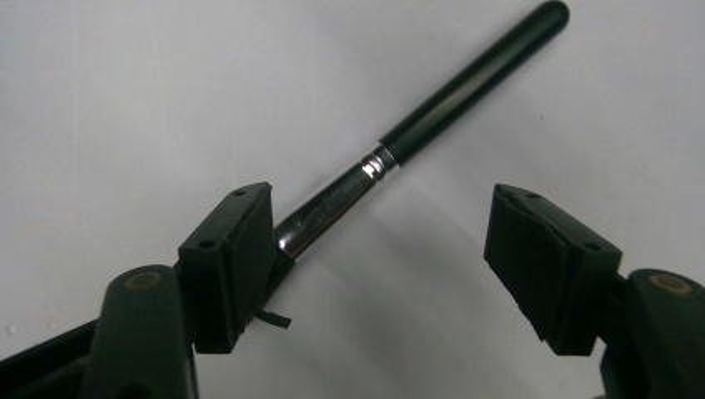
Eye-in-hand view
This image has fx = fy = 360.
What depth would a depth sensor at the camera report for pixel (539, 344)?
127 millimeters or so.
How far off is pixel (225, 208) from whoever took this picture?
The camera is 83 millimeters from pixel (225, 208).
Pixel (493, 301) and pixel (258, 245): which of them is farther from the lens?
Pixel (493, 301).
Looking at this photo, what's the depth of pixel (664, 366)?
Maybe 48 millimeters.
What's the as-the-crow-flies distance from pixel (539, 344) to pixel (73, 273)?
It comes to 168 millimeters.
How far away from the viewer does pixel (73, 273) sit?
Depth: 128 millimeters.
